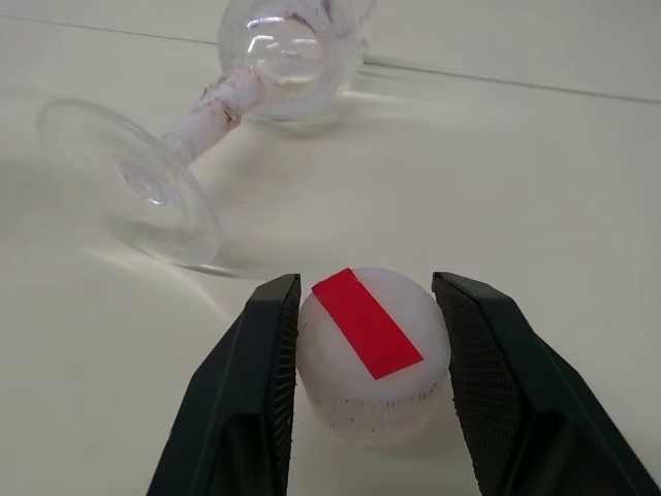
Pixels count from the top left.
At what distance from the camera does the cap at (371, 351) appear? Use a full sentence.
The cap at (371, 351) lies at roughly 8.0 cm from the camera.
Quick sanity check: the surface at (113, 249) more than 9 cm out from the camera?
Yes.
